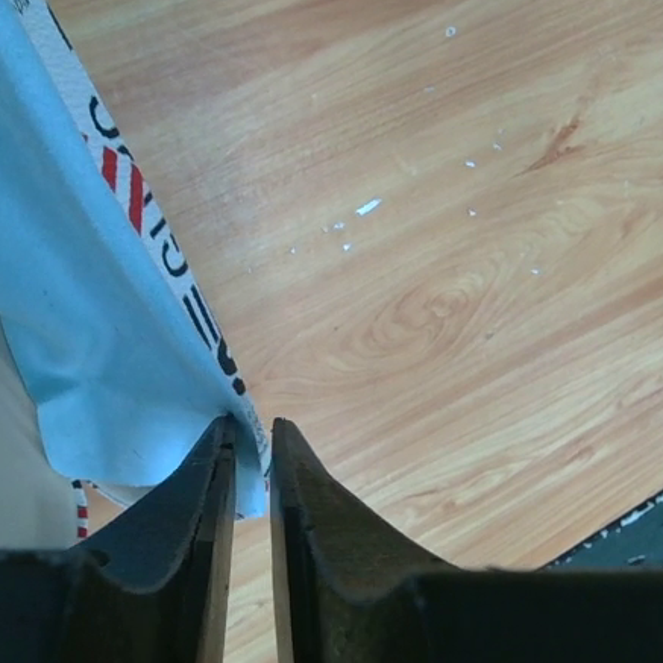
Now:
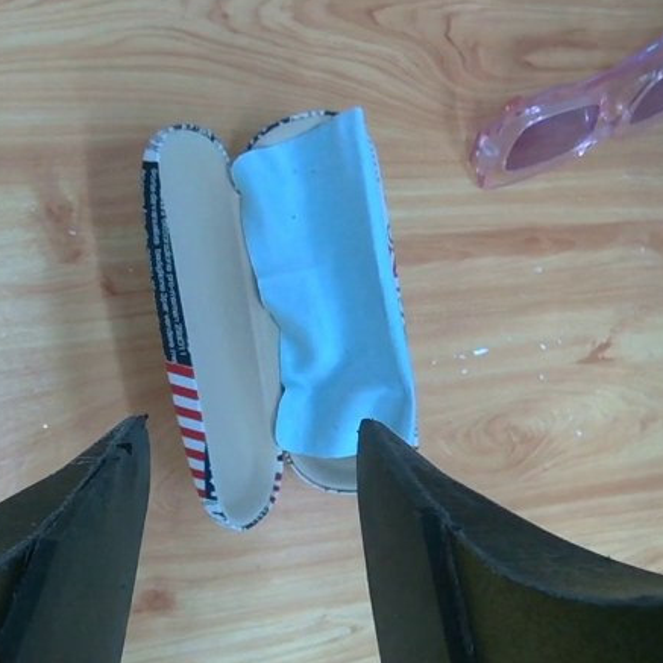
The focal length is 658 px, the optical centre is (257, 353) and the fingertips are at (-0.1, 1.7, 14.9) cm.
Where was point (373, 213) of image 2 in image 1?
[26, 82]
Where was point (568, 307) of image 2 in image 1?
[506, 85]
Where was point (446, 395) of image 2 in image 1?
[326, 290]
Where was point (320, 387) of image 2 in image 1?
[100, 378]
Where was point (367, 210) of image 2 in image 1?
[11, 80]
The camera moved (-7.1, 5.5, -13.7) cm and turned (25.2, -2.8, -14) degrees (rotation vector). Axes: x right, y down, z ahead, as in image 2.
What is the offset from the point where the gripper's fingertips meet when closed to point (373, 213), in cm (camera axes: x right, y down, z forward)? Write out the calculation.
Same point in image 1: (26, 82)
Lens distortion: small
With the camera's turn undone = (26, 82) rotated by (-25.2, 2.8, 14) degrees = (112, 346)
Parallax in x = 112 - 373 = -261 px
Pixels from centre = 112 - 257 = -145 px
Depth = (focal length × move right - pixels from centre × move ahead) / parallax = (658 × (-7.1) - (-145) × (-13.7)) / (-261) = (-4671.8 - 1986.5) / (-261) = -6658.3 / (-261) = 25.5 cm
Right of the camera = (x - centre x) × depth / focal length = (373 - 257) × 25.5 / 658 = 4.5 cm
Down from the camera = (y - centre y) × depth / focal length = (213 - 353) × 25.5 / 658 = -5.4 cm
Offset = (right, down, depth) - fingertips = (4.5, -5.4, 25.5) - (-0.1, 1.7, 14.9) = (4.6, -7.1, 10.6) cm
Would closing now pinch that exact spot? no
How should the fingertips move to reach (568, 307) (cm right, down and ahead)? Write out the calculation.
Same point in image 1: (506, 85)
Lens distortion: small
With the camera's turn undone = (506, 85) rotated by (-25.2, 2.8, 14) degrees = (550, 451)
Parallax in y = 451 - 307 = 144 px
Pixels from centre = 451 - 353 = 98 px
Depth = (focal length × move down - pixels from centre × move ahead) / parallax = (658 × 5.5 - 98 × (-13.7)) / 144 = (3619 - (-1342.6)) / 144 = 4961.6 / 144 = 34.5 cm
Right of the camera ≈ 16.4 cm
Down from the camera ≈ -2.5 cm
Offset = (right, down, depth) - fingertips = (16.4, -2.5, 34.5) - (-0.1, 1.7, 14.9) = (16.5, -4.2, 19.6) cm
Would closing now pinch that exact spot? no
